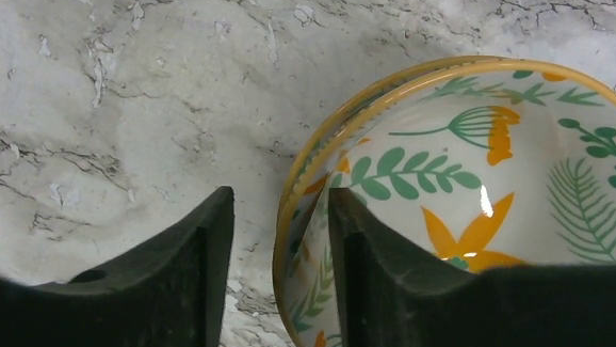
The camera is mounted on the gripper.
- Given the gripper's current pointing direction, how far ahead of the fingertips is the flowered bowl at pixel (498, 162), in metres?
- The flowered bowl at pixel (498, 162): 0.015 m.
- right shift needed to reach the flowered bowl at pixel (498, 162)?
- Yes
